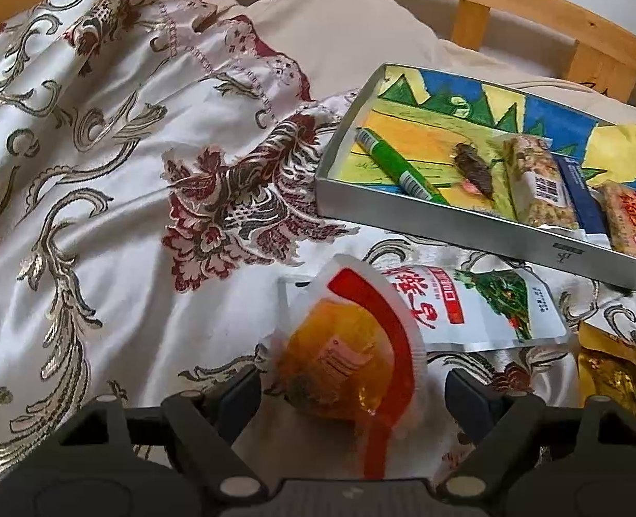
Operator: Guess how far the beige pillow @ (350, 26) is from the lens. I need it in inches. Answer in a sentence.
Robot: The camera sees the beige pillow @ (350, 26) at a depth of 16.9 inches.
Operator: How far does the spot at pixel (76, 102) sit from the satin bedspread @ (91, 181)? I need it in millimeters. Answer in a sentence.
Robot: Measured point to point, the satin bedspread @ (91, 181) and the spot at pixel (76, 102) are 162 millimeters apart.
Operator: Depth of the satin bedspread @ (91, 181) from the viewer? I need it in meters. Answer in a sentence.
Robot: The range from the camera to the satin bedspread @ (91, 181) is 0.210 meters.
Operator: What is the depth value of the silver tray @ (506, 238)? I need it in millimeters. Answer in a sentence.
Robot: The silver tray @ (506, 238) lies at roughly 242 millimeters from the camera.
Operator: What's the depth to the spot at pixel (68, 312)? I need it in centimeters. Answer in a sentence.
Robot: The spot at pixel (68, 312) is at a depth of 16.5 centimeters.
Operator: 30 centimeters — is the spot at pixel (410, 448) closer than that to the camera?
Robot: yes
